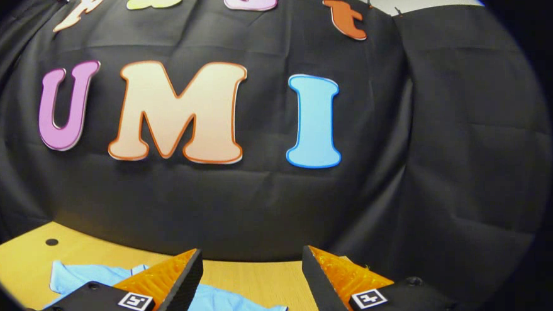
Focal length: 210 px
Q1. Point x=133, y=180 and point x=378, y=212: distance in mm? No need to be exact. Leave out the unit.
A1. 809

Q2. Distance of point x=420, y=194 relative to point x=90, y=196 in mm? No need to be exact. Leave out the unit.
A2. 1115

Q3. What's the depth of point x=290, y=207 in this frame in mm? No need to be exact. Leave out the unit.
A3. 540

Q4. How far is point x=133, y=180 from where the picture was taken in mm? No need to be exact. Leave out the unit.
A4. 415

